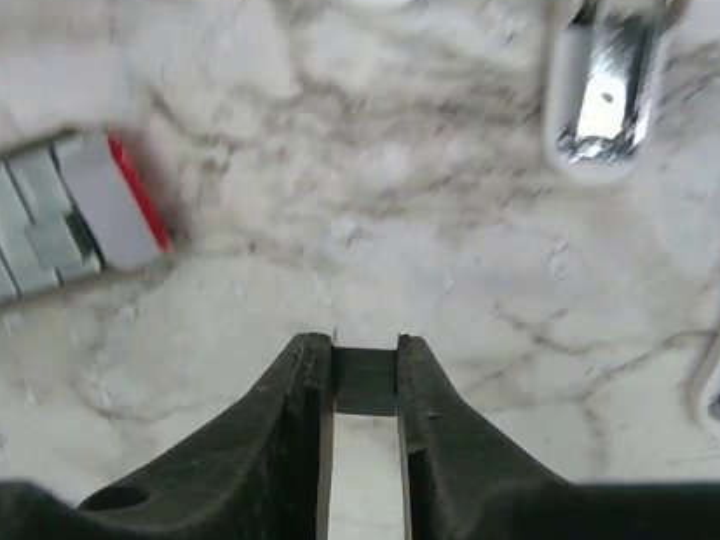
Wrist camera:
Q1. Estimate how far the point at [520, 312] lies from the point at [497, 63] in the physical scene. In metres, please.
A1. Approximately 0.069 metres.

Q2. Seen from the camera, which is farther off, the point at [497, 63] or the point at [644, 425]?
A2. The point at [644, 425].

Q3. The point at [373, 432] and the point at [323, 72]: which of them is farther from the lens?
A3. The point at [373, 432].

